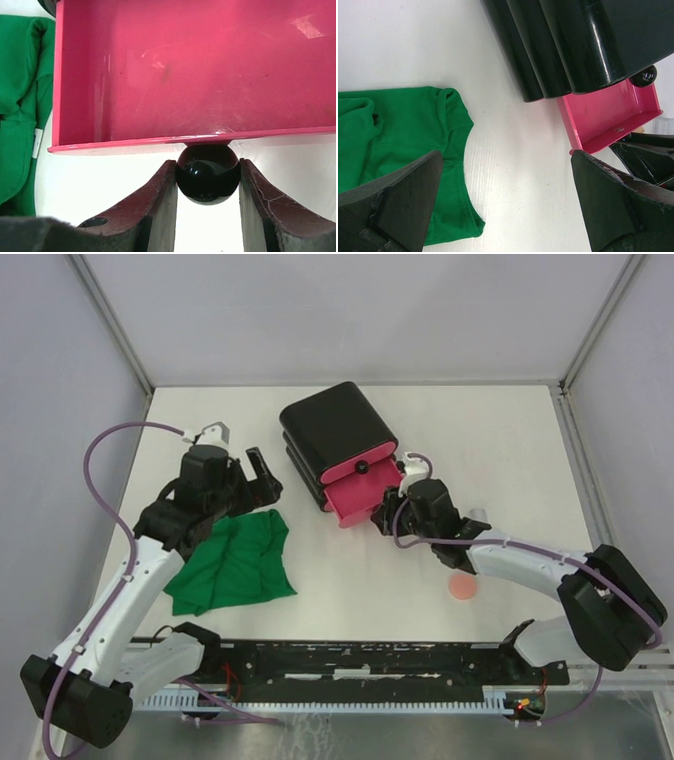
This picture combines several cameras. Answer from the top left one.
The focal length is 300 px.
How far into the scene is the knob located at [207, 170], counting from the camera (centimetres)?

13 cm

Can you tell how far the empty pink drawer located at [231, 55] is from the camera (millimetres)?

161 mm

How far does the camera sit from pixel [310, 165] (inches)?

8 in

